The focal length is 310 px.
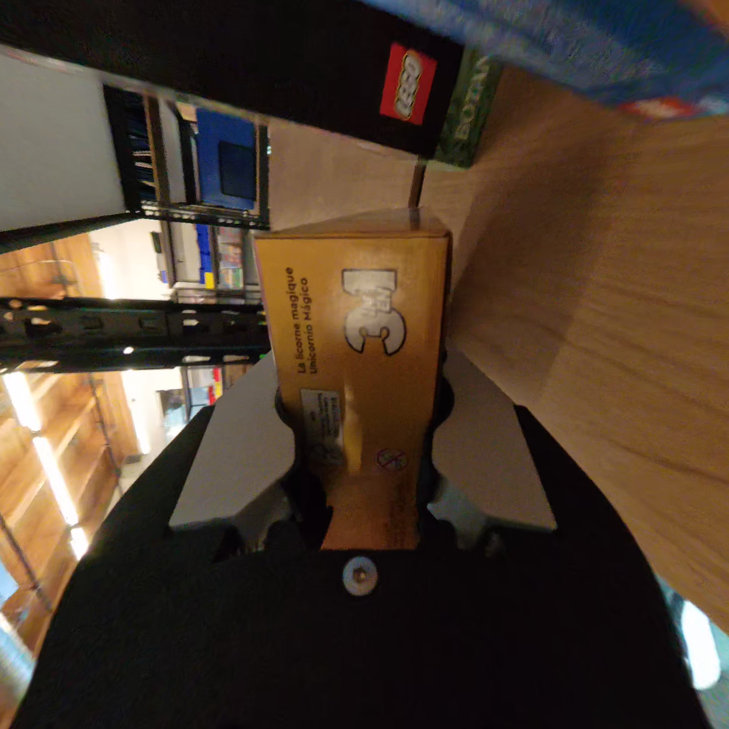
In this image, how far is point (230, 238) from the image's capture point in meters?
4.97

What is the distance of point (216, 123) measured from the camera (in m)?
1.70

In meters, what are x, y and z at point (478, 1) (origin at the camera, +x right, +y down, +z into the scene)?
(0.027, -0.086, 0.072)

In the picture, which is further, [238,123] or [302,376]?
[238,123]

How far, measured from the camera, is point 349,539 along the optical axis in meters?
0.11

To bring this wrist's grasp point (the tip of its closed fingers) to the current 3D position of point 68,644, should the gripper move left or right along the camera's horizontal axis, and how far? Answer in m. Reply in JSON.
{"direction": "left", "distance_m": 0.044}

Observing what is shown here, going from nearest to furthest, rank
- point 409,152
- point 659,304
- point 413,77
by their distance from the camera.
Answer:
1. point 659,304
2. point 413,77
3. point 409,152

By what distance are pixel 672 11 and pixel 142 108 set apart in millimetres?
2262

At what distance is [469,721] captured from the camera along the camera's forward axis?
37 millimetres

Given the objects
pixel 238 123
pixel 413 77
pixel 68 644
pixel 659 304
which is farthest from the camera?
pixel 238 123

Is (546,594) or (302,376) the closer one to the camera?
(546,594)

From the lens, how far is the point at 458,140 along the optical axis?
0.664 feet

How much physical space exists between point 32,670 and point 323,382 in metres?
5.60

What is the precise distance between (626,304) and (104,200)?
130.1 centimetres

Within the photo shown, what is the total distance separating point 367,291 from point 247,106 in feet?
0.51

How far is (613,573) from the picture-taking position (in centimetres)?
5.4

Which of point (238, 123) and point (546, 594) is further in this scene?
point (238, 123)

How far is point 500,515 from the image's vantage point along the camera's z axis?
62 millimetres

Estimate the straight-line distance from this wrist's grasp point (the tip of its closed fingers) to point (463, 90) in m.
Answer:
0.17

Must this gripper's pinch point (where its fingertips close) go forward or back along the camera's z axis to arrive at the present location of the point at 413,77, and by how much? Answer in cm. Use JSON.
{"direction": "forward", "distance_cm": 2.1}

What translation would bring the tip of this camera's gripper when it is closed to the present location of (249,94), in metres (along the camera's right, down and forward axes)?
(-0.058, -0.121, 0.002)

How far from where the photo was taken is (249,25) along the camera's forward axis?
0.457 ft

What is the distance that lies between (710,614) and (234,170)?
7.529 feet

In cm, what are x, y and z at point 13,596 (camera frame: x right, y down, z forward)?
(-415.9, 275.1, 362.4)

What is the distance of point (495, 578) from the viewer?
0.162 feet

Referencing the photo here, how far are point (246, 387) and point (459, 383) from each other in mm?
68

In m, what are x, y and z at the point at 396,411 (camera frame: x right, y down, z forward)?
(0.009, 0.013, 0.085)
